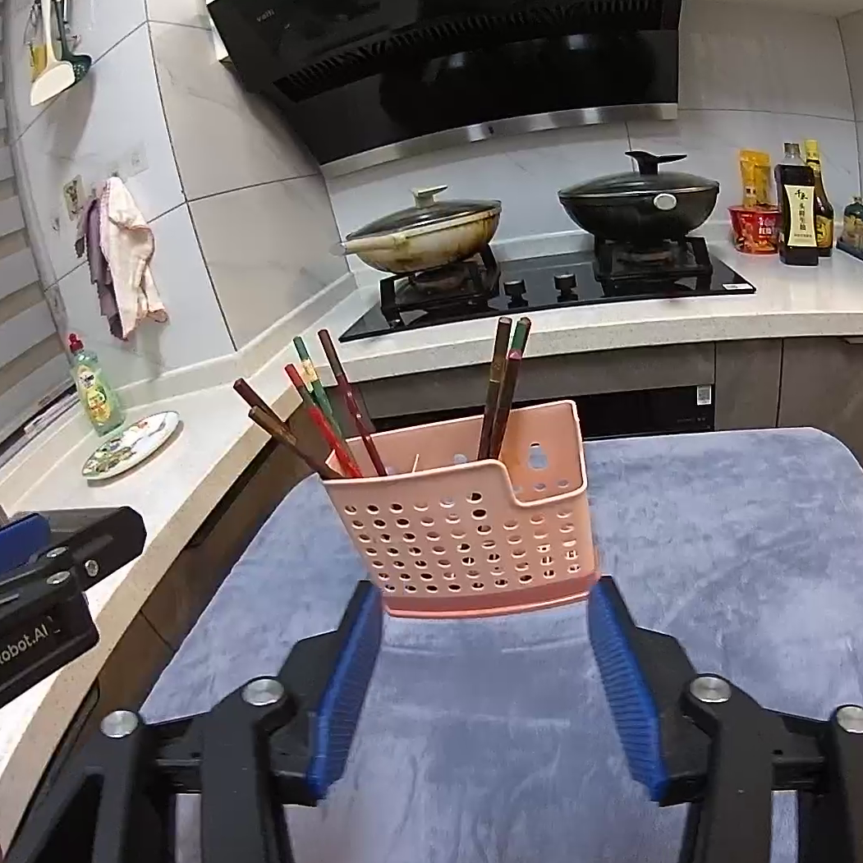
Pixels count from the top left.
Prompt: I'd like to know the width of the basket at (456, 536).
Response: approximately 17.8 cm

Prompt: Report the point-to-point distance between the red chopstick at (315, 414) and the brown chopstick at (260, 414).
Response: approximately 7.9 cm

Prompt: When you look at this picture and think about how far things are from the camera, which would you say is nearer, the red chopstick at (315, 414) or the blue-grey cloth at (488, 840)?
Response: the blue-grey cloth

